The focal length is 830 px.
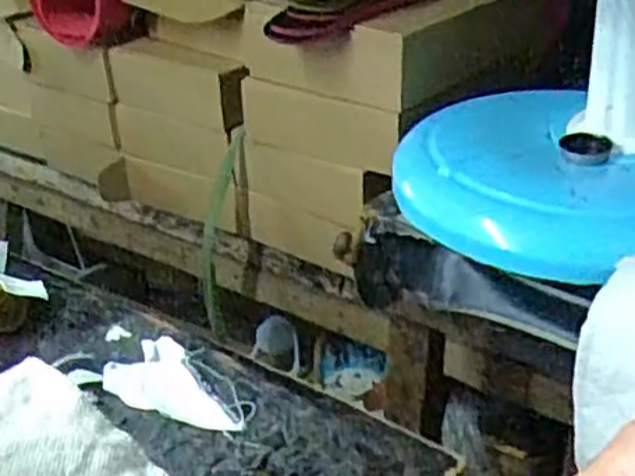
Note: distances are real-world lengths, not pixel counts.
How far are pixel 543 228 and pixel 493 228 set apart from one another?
0.04 m

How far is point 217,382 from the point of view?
0.37m

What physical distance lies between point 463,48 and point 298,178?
0.24 m

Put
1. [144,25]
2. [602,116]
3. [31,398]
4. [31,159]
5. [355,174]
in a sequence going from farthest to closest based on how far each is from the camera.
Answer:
[31,159] > [144,25] > [355,174] > [602,116] > [31,398]

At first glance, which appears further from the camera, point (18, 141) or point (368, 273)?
point (18, 141)

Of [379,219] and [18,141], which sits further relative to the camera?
[18,141]

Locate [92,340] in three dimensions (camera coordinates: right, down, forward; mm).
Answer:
(-112, 51, 409)

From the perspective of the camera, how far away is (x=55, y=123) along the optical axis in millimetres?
1273

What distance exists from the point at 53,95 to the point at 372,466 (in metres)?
1.05

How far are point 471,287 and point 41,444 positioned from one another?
46.8cm

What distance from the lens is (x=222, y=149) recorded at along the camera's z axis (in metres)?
1.03

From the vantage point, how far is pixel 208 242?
1.10m

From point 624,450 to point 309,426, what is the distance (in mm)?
138

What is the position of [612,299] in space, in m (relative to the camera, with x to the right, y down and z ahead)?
(0.198, 0.042, 0.570)

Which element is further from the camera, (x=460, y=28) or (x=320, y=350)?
(x=320, y=350)

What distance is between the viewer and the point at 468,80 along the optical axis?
2.779 feet

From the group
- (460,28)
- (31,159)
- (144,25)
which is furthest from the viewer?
(31,159)

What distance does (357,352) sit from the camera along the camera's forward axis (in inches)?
44.41

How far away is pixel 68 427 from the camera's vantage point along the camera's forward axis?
0.21 m

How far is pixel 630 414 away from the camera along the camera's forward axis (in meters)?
0.57

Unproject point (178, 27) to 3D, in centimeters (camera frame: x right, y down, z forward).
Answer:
(-17.7, -26.9, 105.2)

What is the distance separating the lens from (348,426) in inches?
13.53

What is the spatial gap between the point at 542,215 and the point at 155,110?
576 mm
